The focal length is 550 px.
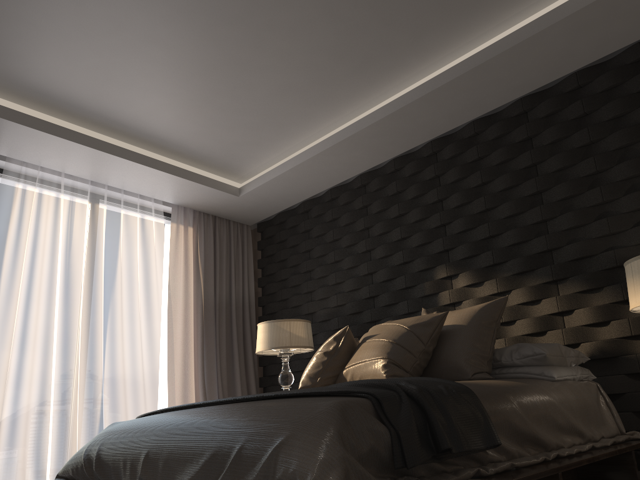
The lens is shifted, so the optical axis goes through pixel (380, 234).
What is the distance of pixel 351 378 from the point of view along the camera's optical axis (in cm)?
303

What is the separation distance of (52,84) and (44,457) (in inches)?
99.4

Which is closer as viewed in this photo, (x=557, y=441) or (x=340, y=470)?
(x=340, y=470)

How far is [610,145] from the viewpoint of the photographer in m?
3.32

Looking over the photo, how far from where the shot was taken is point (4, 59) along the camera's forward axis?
329 centimetres

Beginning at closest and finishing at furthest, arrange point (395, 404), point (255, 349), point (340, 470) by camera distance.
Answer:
point (340, 470) → point (395, 404) → point (255, 349)

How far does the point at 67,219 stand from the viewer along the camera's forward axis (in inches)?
173

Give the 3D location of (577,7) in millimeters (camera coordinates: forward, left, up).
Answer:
(2992, -1075, 1237)

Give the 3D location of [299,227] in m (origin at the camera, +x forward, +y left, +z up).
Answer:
(5.38, 0.80, 0.07)

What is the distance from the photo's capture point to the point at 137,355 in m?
4.55

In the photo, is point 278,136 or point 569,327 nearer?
point 569,327

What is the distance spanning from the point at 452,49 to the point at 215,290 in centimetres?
325

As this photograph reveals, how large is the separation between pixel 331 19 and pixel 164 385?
3353mm

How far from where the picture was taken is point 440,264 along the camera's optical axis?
4.09 m

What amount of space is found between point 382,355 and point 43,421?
8.63ft

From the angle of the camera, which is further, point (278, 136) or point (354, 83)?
point (278, 136)

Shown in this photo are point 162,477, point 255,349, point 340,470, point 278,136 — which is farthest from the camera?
point 255,349

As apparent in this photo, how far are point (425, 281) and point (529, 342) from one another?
96cm

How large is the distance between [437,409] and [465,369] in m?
0.99

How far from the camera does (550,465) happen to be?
2.15 m

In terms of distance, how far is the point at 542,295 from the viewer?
3474mm

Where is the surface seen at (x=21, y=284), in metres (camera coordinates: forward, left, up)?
(4.00, 2.61, -0.36)

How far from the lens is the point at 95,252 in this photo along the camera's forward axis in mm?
4468
